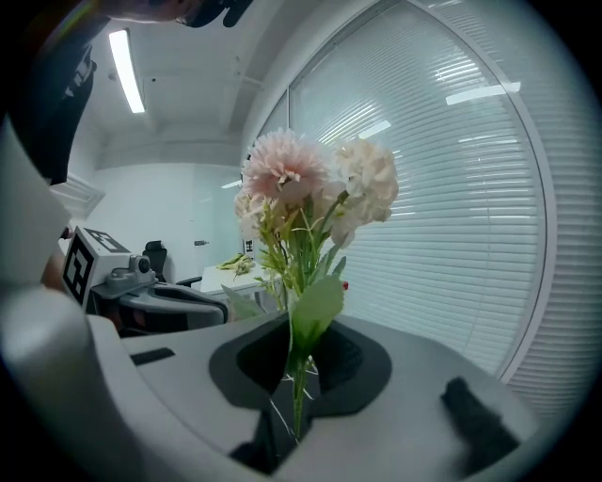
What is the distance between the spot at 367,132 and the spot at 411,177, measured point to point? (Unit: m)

0.266 meters

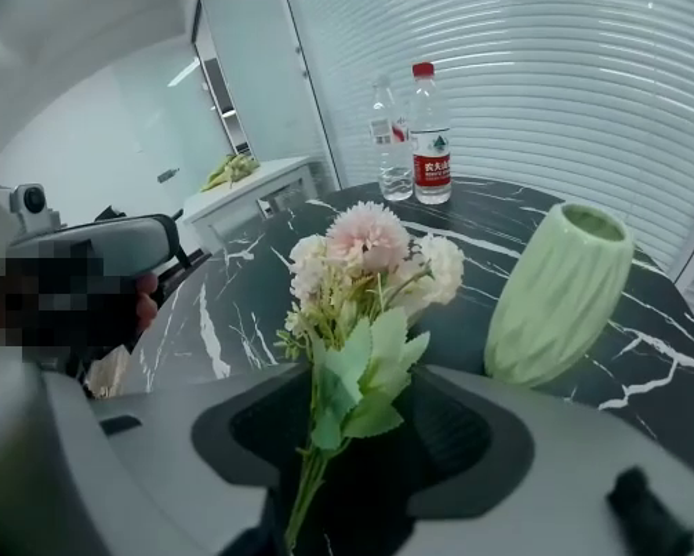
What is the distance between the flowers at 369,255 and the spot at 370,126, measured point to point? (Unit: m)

0.299 meters

